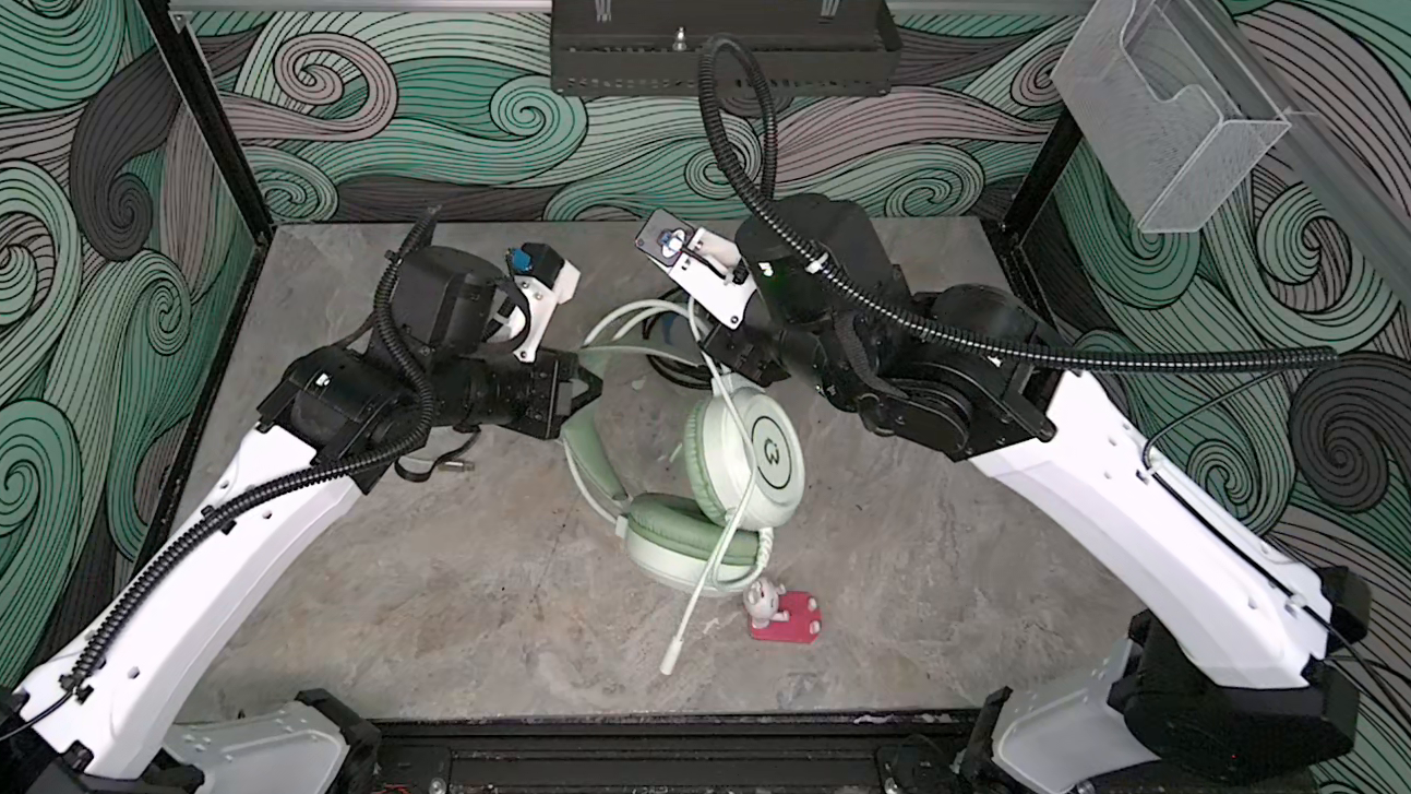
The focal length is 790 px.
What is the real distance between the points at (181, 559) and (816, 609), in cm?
65.6
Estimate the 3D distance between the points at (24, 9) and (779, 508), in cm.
84.5
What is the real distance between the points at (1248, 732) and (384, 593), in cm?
74.7
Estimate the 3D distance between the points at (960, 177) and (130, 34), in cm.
117.0
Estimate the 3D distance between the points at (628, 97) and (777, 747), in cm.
79.7
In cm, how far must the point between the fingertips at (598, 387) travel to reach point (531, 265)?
13.7
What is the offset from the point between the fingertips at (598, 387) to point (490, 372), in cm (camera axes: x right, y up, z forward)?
-7.9, 2.4, -11.4
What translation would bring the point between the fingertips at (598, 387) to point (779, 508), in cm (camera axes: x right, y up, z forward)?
12.5, -6.4, -15.6
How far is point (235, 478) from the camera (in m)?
0.450
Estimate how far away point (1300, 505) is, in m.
0.784
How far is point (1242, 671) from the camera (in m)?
0.399
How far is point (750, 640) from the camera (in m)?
0.845
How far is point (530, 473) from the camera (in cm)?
97.3
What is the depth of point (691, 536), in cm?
54.3
